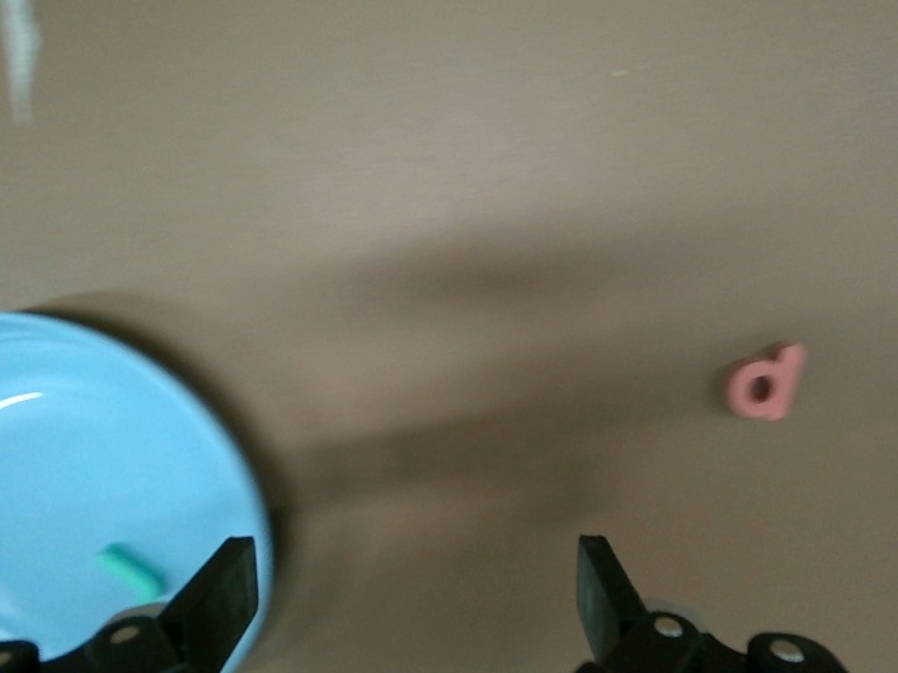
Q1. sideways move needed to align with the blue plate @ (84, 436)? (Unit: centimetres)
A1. It comes to 15.2 cm left.

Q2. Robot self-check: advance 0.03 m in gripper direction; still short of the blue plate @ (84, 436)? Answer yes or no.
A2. Yes

